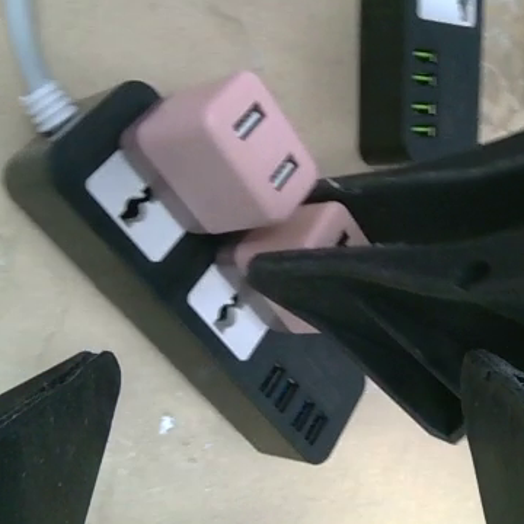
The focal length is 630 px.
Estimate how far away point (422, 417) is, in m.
0.182
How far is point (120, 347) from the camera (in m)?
0.236
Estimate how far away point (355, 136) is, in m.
0.288
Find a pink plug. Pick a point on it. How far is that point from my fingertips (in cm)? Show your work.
Where the fingertips would meet: at (286, 365), depth ~ 14.8 cm
Pink plug: at (213, 147), depth ~ 16.5 cm
Ahead = object depth - fingertip depth = 16.5 - 14.8 = 1.7 cm
Right of the fingertips ~ -2.0 cm
Down from the fingertips ~ -5.4 cm
Straight-line distance = sqrt(ahead**2 + right**2 + down**2) = sqrt(1.7**2 + (-2.0)**2 + (-5.4)**2) = 6.0 cm
